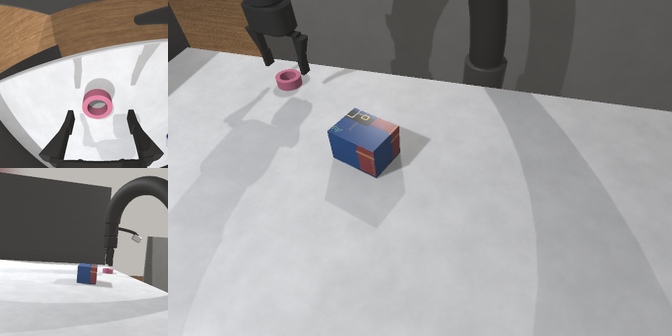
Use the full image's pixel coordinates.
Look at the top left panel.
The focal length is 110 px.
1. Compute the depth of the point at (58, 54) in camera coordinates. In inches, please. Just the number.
32.5
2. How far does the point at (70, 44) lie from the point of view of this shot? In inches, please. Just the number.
33.1
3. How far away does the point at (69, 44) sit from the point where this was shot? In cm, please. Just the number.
84.2
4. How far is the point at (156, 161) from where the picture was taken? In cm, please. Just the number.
31.4
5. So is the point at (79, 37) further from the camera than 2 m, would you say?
No
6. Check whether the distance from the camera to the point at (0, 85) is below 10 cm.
No
